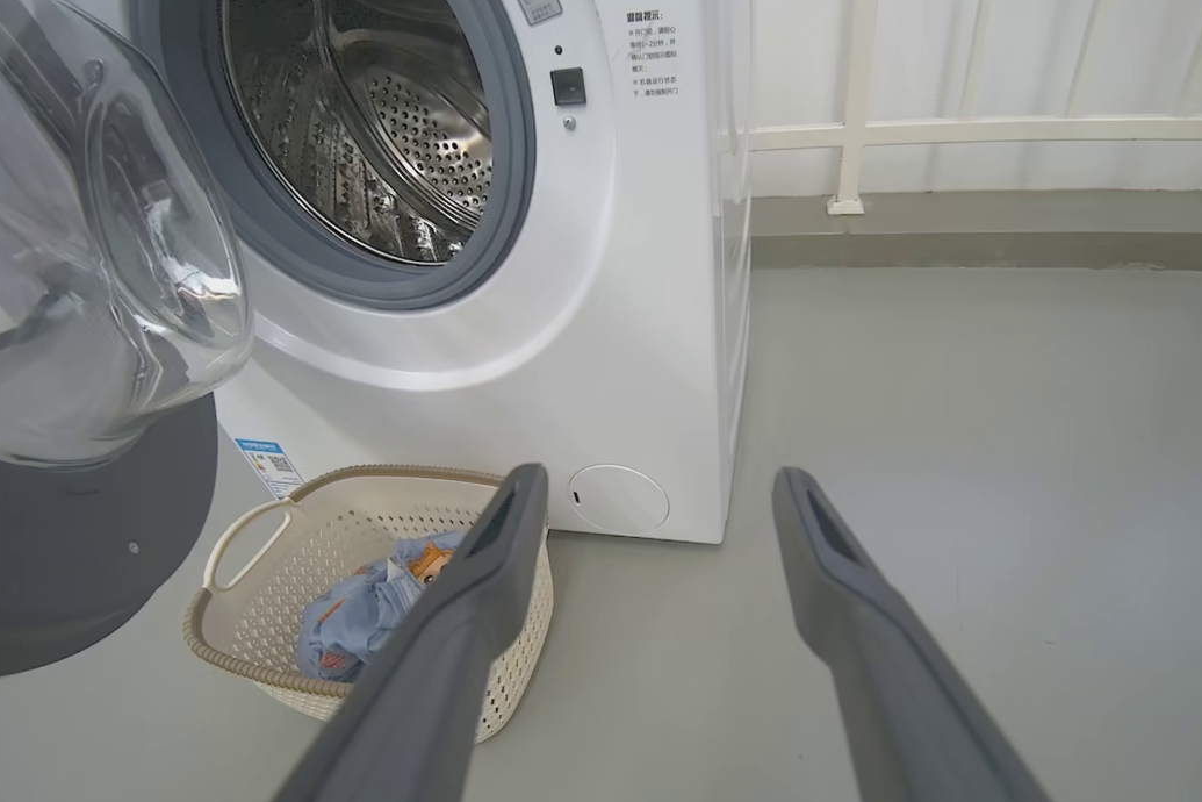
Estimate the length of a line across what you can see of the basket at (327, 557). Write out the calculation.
True size ≈ 21.9 cm
Opposite edges: (240, 676), (394, 466)
Size in pixels = √((394 - 240)² + (676 - 466)²) = 260 px
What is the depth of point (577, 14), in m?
0.34
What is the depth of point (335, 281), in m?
0.52
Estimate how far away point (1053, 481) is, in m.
0.64
